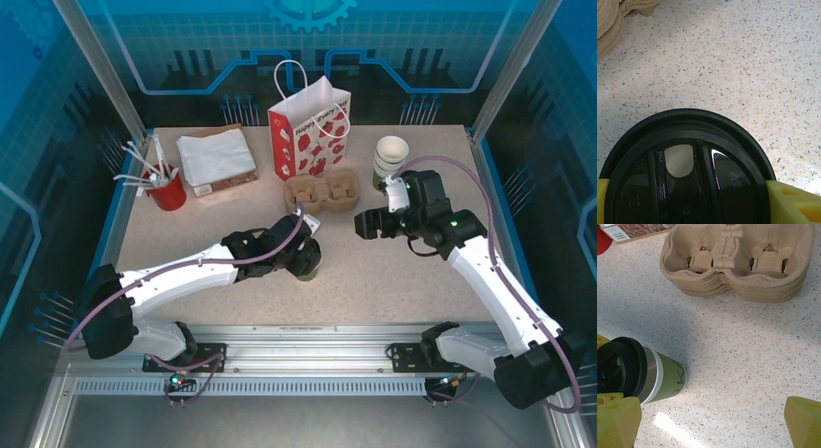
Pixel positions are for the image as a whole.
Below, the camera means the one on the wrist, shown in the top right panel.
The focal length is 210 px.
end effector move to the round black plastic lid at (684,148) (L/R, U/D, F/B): 1 millimetre left, 21 millimetres up, 5 millimetres forward
